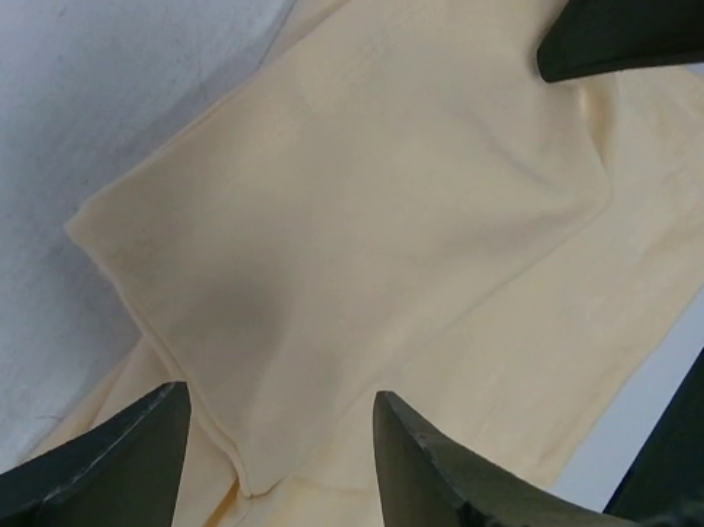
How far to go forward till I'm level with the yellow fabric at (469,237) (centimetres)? Roughly 8.4 centimetres.
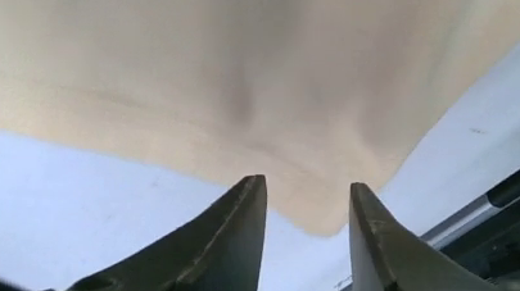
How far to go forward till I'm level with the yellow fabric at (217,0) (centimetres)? Roughly 3.1 centimetres.
